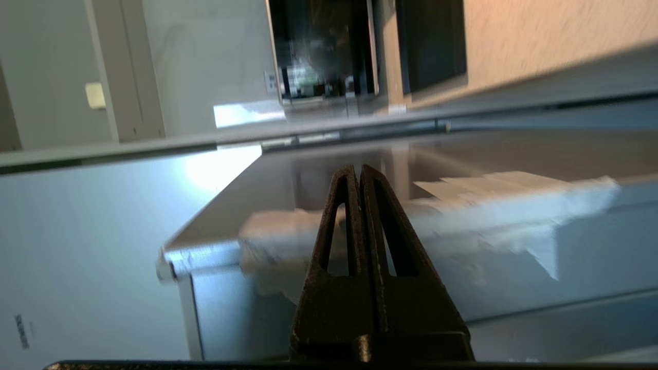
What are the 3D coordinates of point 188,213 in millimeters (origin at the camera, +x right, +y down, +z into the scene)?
(-288, 58, 684)

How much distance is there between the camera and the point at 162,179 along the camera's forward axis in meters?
0.666

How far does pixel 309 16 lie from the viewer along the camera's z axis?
88.8 centimetres

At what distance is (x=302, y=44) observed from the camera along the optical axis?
2.967 feet

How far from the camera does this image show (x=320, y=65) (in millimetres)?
920

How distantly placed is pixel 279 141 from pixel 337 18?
16.67 inches

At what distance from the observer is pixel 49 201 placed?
2.117 ft

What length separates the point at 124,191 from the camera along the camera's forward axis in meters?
0.660

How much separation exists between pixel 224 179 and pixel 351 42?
0.518 m

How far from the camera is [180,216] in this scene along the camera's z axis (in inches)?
26.91

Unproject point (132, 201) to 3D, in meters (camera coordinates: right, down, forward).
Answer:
(-0.393, 0.034, 0.666)

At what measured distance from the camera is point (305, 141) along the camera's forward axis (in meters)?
0.711

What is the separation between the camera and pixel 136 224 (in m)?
0.676

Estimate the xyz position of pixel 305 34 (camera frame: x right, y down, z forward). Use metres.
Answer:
(-0.065, -0.404, 0.899)
